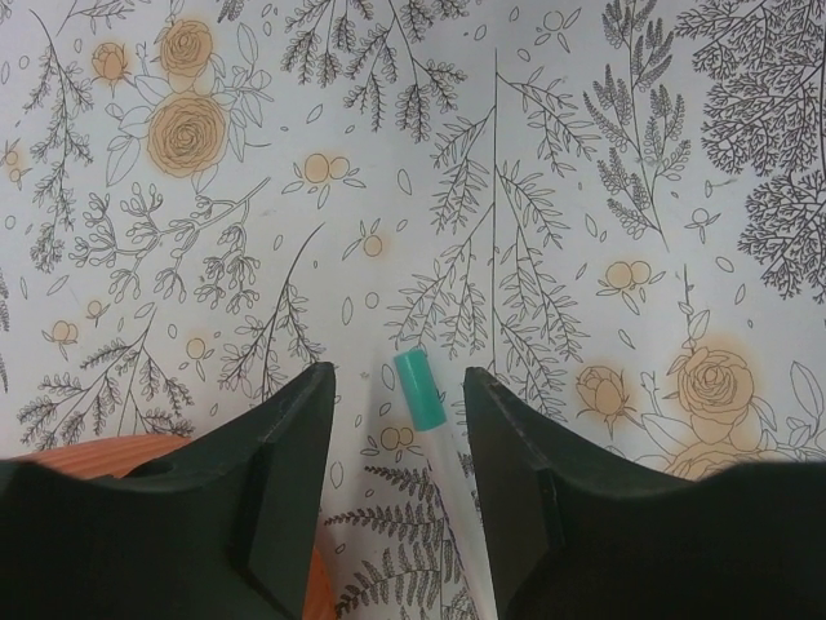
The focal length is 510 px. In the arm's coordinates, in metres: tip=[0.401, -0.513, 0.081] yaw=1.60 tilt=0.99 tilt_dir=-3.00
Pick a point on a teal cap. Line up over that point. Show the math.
Teal cap: pixel (426, 407)
Where the gripper would land: (420, 374)
Error right in the picture ≈ 0.003 m
Error up in the picture ≈ -0.012 m
Picture right, in the arm's axes = (cos(yaw), sin(yaw)) = (cos(1.60), sin(1.60)) = (-0.029, 1.000)
Picture up, in the arm's axes = (-sin(yaw), cos(yaw)) = (-1.000, -0.029)
Move = error right × picture right + error up × picture up = 0.003 × (-0.029, 1.000) + (-0.012) × (-1.000, -0.029) = (0.012, 0.003) m
Target = tip + move = (0.401, -0.513) + (0.012, 0.003) = (0.413, -0.510) m
Distance to move = √(0.012² + 0.003²) = 0.012 m
Lined up to begin with (within 0.02 m)? 0.012 < 0.02, so yes
